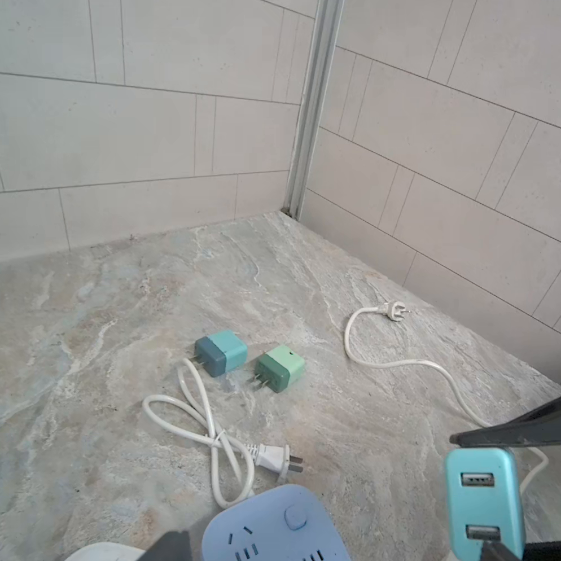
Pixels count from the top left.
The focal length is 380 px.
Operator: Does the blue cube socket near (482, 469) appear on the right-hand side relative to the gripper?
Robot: Yep.
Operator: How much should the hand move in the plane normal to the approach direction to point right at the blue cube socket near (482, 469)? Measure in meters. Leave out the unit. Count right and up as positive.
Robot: (0.061, -0.025)
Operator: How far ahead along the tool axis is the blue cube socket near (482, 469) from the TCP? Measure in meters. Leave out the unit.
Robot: 0.049
